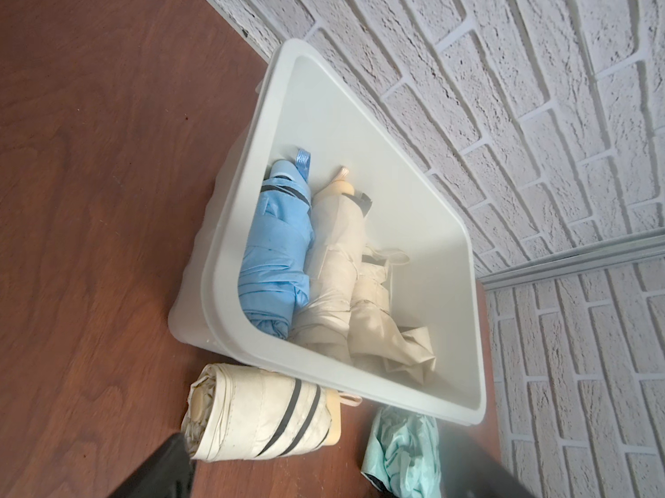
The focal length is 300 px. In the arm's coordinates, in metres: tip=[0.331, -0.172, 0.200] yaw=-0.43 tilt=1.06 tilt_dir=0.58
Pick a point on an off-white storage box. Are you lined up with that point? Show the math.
Off-white storage box: at (222, 253)
Going straight down, the gripper lands at: (145, 414)
Error right in the picture ≈ -0.022 m, after correcting for the viewing angle (in raw pixels, the point is right of the landing spot)
Error up in the picture ≈ 0.067 m
Picture right, in the arm's axes = (cos(yaw), sin(yaw)) = (cos(-0.43), sin(-0.43)) = (0.909, -0.417)
Picture up, in the arm's axes = (-sin(yaw), cos(yaw)) = (0.417, 0.909)
Move = error right × picture right + error up × picture up = -0.022 × (0.909, -0.417) + 0.067 × (0.417, 0.909) = (0.008, 0.070) m
New position = tip + move = (0.331, -0.172) + (0.008, 0.070) = (0.339, -0.102) m
Length of the move = √(0.008² + 0.070²) = 0.070 m
Lined up (within 0.02 m)? 0.070 ≥ 0.02, so no
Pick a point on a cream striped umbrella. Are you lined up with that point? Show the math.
Cream striped umbrella: at (264, 421)
Going straight down, the gripper lands at: (145, 414)
Error right in the picture ≈ 0.072 m
Error up in the picture ≈ -0.006 m
Picture right, in the arm's axes = (cos(yaw), sin(yaw)) = (cos(-0.43), sin(-0.43)) = (0.909, -0.417)
Picture up, in the arm's axes = (-sin(yaw), cos(yaw)) = (0.417, 0.909)
Move = error right × picture right + error up × picture up = 0.072 × (0.909, -0.417) + (-0.006) × (0.417, 0.909) = (0.063, -0.035) m
New position = tip + move = (0.331, -0.172) + (0.063, -0.035) = (0.394, -0.207) m
Length of the move = √(0.063² + (-0.035)²) = 0.072 m
Lined up (within 0.02 m)? 0.072 ≥ 0.02, so no
